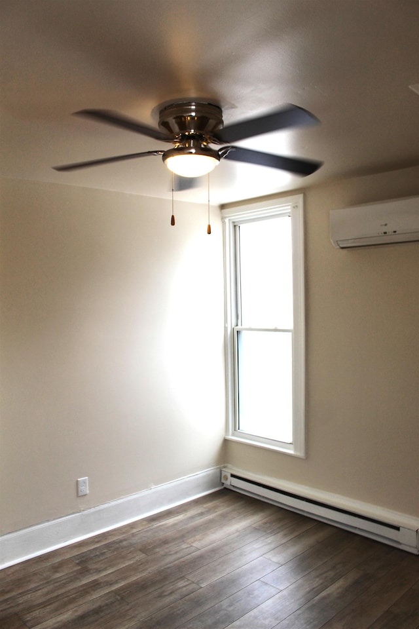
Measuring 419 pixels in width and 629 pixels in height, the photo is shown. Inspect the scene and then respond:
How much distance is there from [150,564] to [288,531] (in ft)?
3.35

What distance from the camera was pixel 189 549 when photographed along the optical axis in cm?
347

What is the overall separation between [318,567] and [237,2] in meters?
3.03

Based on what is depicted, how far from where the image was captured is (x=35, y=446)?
343cm

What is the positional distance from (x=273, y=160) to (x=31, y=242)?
5.77ft

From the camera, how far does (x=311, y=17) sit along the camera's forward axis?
1.48 m

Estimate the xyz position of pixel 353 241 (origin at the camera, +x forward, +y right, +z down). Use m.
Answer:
(3.47, 0.96, -0.49)

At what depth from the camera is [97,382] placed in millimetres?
3770

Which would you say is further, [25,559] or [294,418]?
[294,418]

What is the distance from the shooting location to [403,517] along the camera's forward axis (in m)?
3.42

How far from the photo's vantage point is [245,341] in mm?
4602

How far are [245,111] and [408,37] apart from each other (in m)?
0.77

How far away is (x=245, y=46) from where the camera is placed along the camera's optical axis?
165 centimetres

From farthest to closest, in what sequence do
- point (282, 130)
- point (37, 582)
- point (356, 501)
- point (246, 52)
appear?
point (356, 501)
point (37, 582)
point (282, 130)
point (246, 52)

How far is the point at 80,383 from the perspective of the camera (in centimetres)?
366

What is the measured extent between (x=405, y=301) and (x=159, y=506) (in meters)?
2.44

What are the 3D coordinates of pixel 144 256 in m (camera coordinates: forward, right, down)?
(4.05, -0.51, -0.45)

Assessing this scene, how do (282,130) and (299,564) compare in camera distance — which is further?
(299,564)

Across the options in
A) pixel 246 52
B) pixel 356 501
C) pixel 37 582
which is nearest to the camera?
pixel 246 52

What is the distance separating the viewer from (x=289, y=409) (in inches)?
166

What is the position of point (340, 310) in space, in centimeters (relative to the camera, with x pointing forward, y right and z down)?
(378, 95, -3)

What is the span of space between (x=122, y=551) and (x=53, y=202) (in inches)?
93.8
